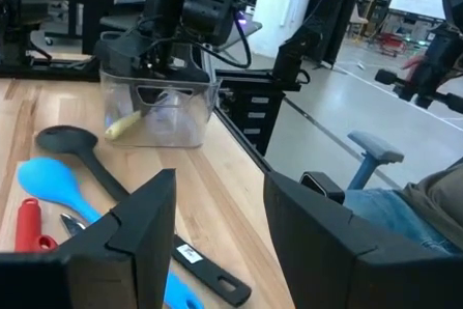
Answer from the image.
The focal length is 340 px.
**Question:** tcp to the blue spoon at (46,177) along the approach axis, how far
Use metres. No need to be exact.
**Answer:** Approx. 0.24 metres.

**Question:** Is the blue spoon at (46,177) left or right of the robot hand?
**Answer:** left

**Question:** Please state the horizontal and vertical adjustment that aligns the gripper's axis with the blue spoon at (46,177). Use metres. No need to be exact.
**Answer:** 0.18 metres to the left and 0.13 metres down.

